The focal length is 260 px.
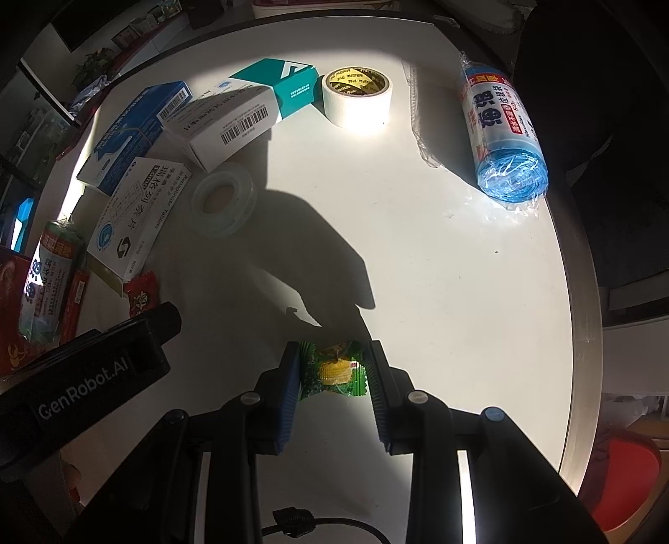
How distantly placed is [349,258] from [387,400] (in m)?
0.09

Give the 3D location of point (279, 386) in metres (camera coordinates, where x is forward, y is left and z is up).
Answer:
(0.086, 0.019, -0.035)

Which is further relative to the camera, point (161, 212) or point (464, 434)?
point (161, 212)

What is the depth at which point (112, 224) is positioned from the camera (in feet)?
0.50

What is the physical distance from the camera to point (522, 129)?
102 millimetres

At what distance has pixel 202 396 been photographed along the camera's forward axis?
135mm

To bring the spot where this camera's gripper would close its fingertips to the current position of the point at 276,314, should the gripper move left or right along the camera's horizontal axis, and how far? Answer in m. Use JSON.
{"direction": "left", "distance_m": 0.032}

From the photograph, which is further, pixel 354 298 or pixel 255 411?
pixel 354 298

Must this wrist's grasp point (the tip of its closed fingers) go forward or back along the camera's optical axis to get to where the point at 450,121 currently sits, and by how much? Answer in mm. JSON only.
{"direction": "forward", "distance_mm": 32}

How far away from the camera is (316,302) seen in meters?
0.14

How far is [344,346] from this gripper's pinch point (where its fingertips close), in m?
0.008

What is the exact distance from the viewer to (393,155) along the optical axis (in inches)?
6.14

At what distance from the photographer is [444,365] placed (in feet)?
0.40

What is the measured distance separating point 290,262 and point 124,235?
141mm

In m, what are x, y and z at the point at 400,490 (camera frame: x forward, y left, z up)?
(0.113, -0.040, -0.118)

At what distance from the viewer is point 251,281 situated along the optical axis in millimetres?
149

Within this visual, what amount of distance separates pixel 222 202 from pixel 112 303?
0.421 ft

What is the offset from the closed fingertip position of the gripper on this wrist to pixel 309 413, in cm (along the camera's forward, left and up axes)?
(0.2, 1.3, -3.3)

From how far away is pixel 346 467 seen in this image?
0.397ft

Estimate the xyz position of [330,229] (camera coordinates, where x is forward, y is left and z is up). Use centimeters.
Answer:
(15.1, 0.1, 3.4)

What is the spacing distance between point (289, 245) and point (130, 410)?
17.6cm

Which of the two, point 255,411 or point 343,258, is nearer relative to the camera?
point 255,411

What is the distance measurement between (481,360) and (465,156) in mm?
138

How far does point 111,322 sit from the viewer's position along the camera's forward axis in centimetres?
15.4

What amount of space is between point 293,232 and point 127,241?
0.436 ft
